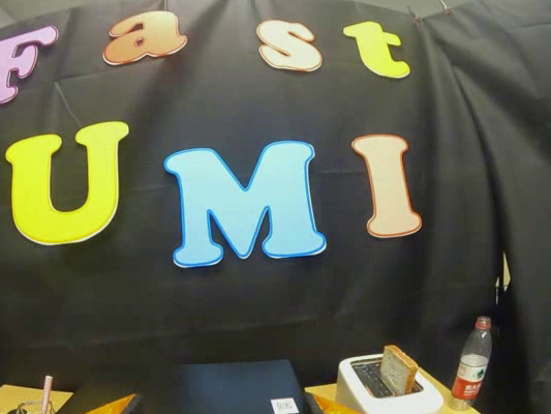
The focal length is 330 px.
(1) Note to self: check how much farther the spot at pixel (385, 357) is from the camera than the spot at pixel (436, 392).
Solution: 4.6 in
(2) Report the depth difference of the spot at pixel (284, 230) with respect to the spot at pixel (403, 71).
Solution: -6.8 in
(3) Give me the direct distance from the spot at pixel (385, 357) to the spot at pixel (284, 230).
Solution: 15.4 in
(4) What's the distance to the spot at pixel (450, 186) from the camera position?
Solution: 33.7 in
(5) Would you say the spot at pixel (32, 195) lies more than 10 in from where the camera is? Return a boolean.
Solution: true
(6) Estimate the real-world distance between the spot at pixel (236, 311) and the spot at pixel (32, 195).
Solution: 22.5 in
